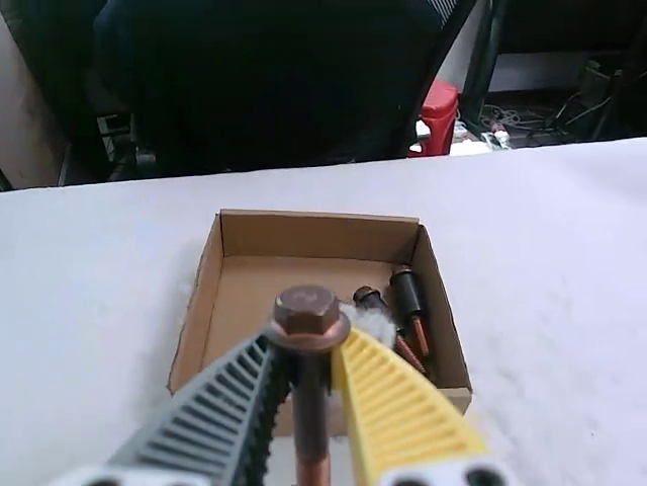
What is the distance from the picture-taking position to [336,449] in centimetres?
25.3

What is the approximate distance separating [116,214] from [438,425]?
39.8cm

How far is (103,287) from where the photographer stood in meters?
0.345

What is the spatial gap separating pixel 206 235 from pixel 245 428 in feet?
1.074

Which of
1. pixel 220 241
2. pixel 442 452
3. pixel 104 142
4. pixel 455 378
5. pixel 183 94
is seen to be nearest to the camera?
pixel 442 452

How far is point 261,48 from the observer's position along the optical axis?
576 millimetres

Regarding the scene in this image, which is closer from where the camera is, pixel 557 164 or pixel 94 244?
pixel 94 244

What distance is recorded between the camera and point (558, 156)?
1.768ft

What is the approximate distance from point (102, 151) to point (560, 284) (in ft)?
5.148

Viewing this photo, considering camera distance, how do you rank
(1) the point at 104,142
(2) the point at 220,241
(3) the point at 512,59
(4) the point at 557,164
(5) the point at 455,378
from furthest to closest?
(3) the point at 512,59 → (1) the point at 104,142 → (4) the point at 557,164 → (2) the point at 220,241 → (5) the point at 455,378

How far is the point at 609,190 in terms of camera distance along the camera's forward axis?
0.481 meters

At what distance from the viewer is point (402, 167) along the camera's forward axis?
50.4 centimetres

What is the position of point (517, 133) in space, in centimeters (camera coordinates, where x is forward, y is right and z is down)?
(215.5, 91.0, -51.9)

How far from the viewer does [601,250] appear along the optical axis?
403mm

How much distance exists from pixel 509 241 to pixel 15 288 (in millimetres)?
401

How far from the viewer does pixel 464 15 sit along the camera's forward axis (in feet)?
2.010

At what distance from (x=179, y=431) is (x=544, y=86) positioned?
2.644m

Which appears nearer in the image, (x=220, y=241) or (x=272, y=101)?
(x=220, y=241)

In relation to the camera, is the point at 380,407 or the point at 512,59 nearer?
the point at 380,407

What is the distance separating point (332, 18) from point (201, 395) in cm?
56.0

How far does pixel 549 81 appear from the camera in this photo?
7.566ft

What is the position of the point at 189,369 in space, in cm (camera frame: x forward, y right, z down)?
(27.0, -7.9, 7.4)

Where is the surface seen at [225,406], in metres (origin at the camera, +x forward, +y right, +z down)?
(0.093, -0.020, 0.033)
